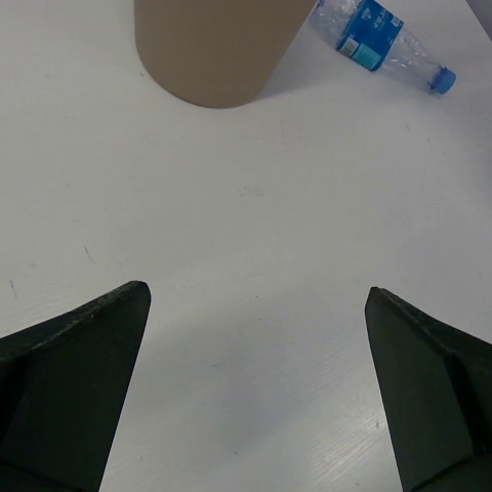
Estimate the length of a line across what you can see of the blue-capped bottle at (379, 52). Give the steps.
Actual size ~ 7.4 cm
Endpoints: (368, 69), (400, 21)
Size in the image = sqrt((400 - 368)**2 + (69 - 21)**2) = 58 px
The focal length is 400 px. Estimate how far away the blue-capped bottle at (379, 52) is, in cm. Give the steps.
Depth = focal length * actual size / size in the image = 400 * 7.4 / 58 = 51.0 cm
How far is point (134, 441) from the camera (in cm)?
32.9
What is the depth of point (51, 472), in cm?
8.7
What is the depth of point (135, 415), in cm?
33.5
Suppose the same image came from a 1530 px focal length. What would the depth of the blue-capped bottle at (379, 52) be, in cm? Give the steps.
Depth = focal length * actual size / size in the image = 1530 * 7.4 / 58 = 195.2 cm
